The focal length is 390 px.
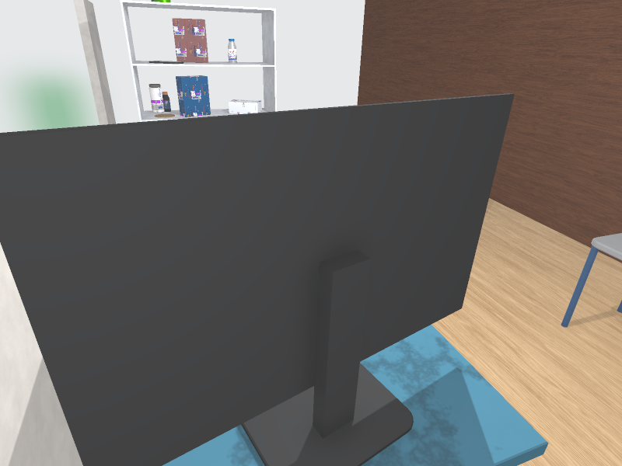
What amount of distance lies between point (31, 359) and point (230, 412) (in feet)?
1.71

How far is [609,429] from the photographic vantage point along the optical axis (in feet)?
4.44

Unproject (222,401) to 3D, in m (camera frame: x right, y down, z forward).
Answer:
(-0.099, 0.188, 0.433)

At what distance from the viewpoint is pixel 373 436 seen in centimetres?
54.0

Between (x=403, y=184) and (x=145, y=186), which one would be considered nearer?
(x=145, y=186)

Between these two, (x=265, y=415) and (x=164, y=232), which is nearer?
(x=164, y=232)

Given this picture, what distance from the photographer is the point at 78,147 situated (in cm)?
26.1

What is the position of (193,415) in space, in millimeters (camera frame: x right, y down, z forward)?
(-126, 196, 415)

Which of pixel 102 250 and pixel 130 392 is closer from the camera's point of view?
pixel 102 250

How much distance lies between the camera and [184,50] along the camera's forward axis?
205.9 cm

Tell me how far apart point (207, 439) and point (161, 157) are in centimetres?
32.9

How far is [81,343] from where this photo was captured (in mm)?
315

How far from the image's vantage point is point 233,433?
54.8 centimetres

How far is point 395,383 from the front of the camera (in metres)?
0.64

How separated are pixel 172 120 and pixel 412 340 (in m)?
0.60

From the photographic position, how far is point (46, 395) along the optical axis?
77.8 centimetres

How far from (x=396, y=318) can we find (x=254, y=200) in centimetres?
32.3
